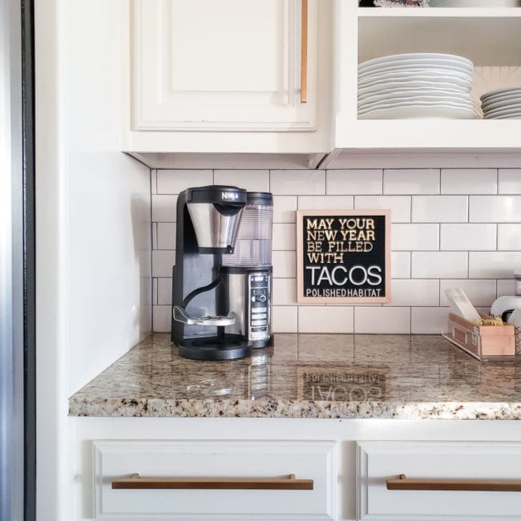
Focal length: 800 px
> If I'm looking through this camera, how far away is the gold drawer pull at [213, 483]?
It's 1398 mm away.
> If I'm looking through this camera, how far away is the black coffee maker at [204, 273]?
It's 1801 mm away.
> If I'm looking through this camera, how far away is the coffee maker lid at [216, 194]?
It's 1655 mm away.
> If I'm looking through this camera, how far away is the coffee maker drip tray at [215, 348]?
It's 1673 mm away.
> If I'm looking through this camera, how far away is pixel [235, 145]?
It's 1705 mm away.
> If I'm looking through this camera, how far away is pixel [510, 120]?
It's 1634 mm away.
